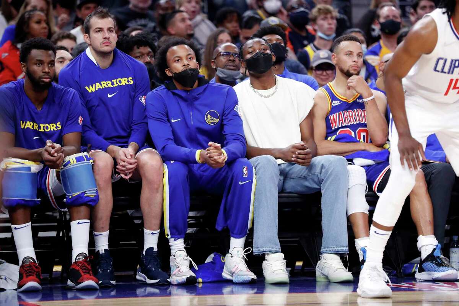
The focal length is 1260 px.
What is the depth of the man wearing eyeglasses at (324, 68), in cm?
1314.8
